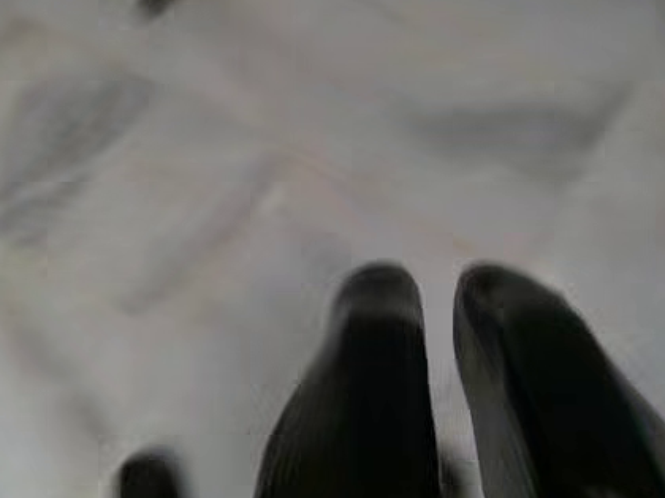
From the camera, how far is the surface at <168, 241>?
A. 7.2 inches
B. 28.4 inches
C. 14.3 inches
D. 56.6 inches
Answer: B. 28.4 inches
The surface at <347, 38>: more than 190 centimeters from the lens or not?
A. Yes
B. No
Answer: B. No
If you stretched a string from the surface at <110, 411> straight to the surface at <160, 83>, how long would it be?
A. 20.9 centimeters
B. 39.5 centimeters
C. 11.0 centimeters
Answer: B. 39.5 centimeters
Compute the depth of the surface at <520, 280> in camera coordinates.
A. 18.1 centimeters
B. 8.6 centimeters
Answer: B. 8.6 centimeters
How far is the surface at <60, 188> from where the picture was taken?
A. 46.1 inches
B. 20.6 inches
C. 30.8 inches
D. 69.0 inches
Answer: C. 30.8 inches
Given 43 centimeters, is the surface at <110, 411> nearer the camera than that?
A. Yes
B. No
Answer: B. No
